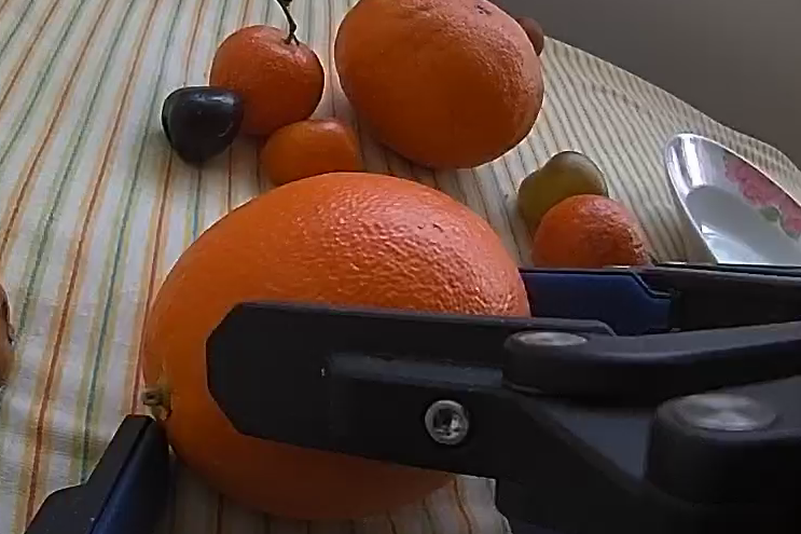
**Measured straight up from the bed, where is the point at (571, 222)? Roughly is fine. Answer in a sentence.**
Measured up from the bed, the point at (571, 222) is at 1 inch.

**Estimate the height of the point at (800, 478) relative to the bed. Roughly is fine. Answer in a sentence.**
Measured up from the bed, the point at (800, 478) is at 4 inches.

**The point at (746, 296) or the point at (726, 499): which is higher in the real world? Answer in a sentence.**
The one that's higher is the point at (726, 499).

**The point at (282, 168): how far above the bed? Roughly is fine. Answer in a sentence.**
Measured up from the bed, the point at (282, 168) is at 0 inches.

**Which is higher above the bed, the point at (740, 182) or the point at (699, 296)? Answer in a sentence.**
The one that's higher is the point at (699, 296).

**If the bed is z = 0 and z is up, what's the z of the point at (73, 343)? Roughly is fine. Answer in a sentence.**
Relative to the bed, the height of the point at (73, 343) is 0 inches.

